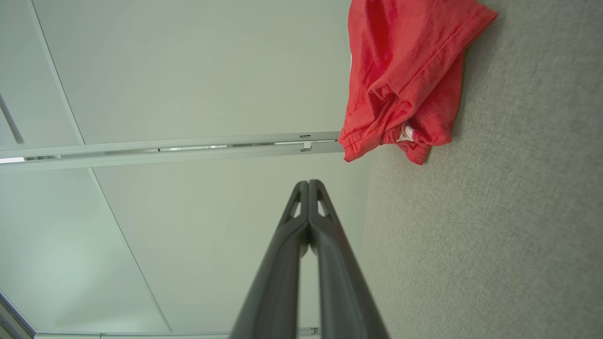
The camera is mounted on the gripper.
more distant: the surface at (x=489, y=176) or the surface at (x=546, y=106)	The surface at (x=489, y=176).
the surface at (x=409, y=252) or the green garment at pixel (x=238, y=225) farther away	Not visible.
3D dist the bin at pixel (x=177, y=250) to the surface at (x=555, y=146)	Not visible.
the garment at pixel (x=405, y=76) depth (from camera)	0.166 metres.
